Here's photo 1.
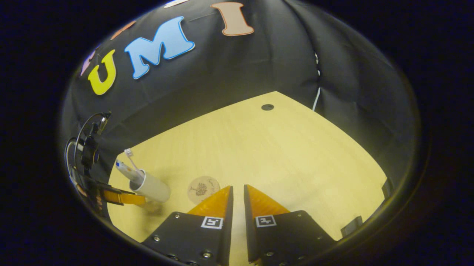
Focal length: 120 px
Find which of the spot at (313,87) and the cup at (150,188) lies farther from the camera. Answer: the spot at (313,87)
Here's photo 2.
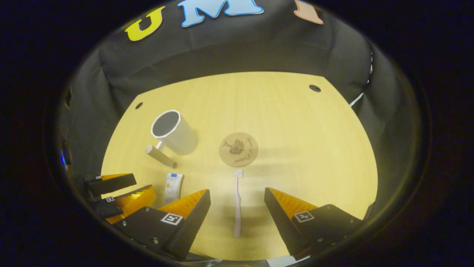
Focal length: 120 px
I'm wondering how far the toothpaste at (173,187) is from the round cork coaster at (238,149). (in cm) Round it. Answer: approximately 19cm
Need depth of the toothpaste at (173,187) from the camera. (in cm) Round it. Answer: approximately 23cm
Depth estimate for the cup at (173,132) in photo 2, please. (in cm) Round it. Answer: approximately 21cm
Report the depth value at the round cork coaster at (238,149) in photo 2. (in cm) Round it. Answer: approximately 28cm
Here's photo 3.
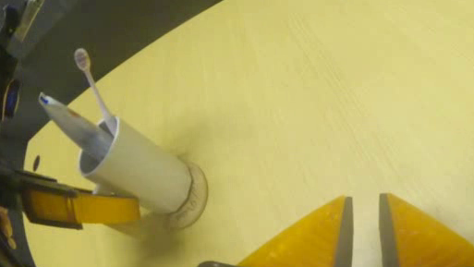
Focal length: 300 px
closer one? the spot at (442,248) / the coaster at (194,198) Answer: the spot at (442,248)
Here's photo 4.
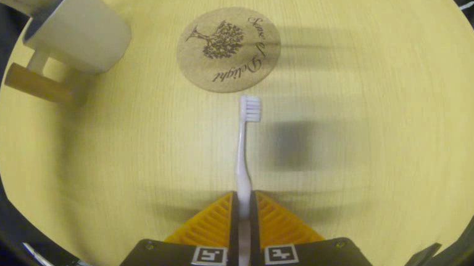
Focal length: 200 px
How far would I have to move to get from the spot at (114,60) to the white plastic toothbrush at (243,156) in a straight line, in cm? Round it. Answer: approximately 17cm
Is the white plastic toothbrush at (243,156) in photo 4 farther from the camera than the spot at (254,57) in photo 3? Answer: nope
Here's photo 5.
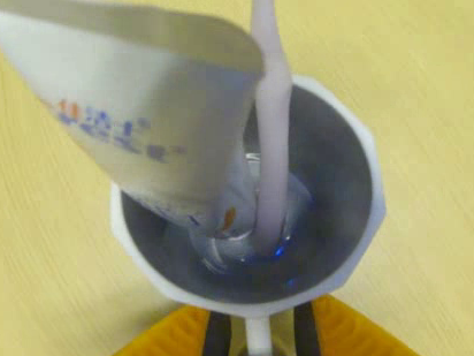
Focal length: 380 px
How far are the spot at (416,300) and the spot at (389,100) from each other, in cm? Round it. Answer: approximately 16cm
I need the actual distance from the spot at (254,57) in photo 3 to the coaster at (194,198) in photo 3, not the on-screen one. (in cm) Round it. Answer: approximately 22cm
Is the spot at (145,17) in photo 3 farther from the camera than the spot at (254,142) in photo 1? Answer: yep
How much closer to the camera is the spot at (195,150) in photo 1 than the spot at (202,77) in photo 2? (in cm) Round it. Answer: 11cm
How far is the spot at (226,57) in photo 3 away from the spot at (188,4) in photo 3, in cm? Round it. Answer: approximately 20cm
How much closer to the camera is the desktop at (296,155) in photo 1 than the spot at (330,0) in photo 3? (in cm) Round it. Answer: 10cm
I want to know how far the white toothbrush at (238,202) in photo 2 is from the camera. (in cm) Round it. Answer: approximately 21cm
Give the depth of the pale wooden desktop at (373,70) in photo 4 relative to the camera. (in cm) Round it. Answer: approximately 14cm
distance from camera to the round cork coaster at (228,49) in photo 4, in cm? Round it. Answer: approximately 15cm
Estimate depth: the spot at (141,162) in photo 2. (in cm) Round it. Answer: approximately 29cm
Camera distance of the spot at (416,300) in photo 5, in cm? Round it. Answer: approximately 21cm
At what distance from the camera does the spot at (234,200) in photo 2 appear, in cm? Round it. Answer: approximately 22cm
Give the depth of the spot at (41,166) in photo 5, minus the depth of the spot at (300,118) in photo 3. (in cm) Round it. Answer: -7cm
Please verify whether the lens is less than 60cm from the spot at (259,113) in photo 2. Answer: yep
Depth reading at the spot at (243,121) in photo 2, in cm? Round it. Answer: approximately 33cm
